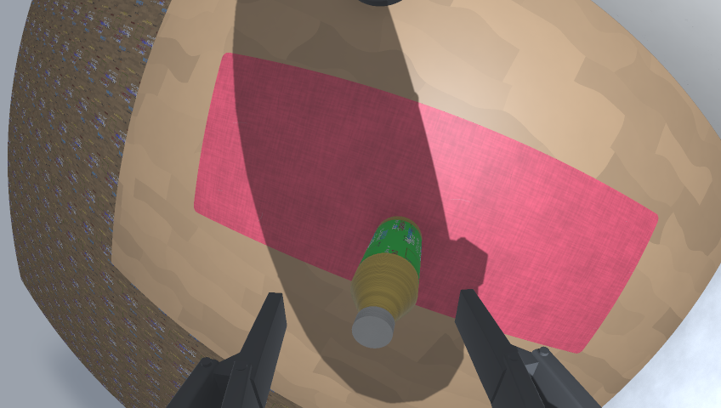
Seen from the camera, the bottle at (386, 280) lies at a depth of 24.5 cm.
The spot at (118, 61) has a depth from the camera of 142.9 cm.
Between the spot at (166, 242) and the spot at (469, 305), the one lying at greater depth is the spot at (166, 242).
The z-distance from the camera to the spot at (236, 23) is 36.5 cm.
